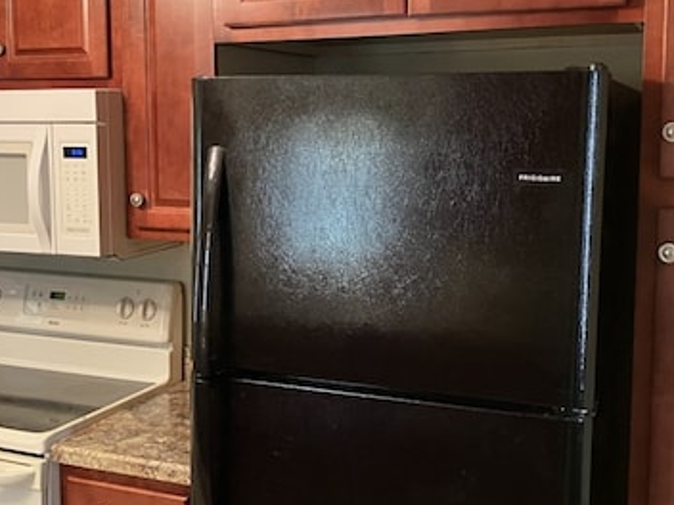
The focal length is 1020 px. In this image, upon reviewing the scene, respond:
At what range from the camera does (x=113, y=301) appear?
277 cm

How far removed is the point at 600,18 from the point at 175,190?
110 cm

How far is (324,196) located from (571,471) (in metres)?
0.60

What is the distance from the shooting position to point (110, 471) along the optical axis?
218cm

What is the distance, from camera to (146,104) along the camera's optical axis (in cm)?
242

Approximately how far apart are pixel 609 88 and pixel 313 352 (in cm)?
65

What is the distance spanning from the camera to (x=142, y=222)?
2.49m

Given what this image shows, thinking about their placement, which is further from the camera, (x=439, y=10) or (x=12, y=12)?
(x=12, y=12)

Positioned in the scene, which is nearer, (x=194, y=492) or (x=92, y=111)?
(x=194, y=492)

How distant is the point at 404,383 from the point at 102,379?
1290 millimetres

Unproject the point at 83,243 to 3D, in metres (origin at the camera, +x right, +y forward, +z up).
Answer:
(-0.62, 2.44, 0.02)

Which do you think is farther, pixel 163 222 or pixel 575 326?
pixel 163 222

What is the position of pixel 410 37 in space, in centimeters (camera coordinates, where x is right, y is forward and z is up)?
(15, 212, 44)

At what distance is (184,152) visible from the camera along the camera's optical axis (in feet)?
7.92

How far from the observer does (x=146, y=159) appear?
2448 millimetres

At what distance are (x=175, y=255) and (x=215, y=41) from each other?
0.84m

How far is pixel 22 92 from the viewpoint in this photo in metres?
2.45

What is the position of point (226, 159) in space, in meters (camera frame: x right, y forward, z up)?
(-0.20, 1.80, 0.16)

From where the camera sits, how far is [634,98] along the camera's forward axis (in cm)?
179

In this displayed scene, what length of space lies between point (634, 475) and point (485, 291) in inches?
17.5

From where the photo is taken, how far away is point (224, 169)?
1796 millimetres
